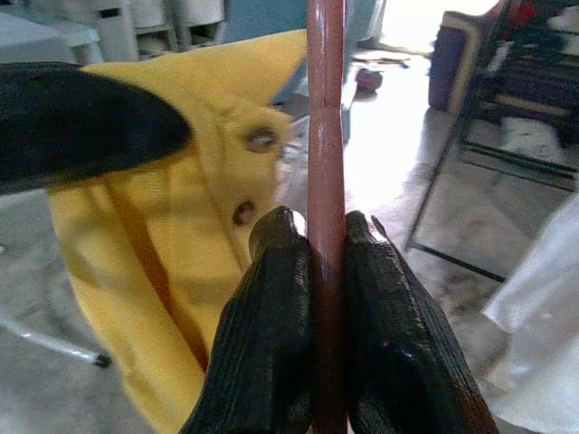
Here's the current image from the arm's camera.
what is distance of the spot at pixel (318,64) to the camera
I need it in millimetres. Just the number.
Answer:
93
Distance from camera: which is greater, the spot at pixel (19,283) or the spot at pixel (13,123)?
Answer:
spot at pixel (19,283)
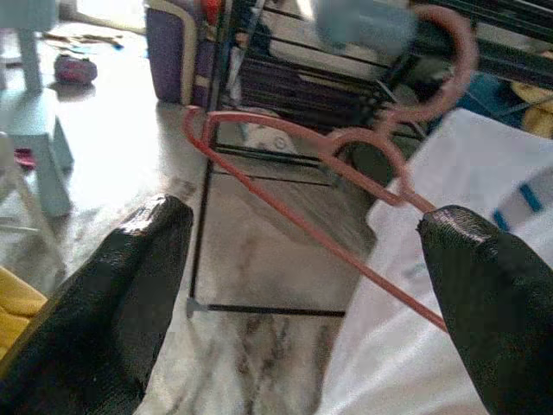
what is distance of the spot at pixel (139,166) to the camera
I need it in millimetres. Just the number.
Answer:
1251
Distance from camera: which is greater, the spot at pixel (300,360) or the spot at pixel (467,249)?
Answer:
spot at pixel (300,360)
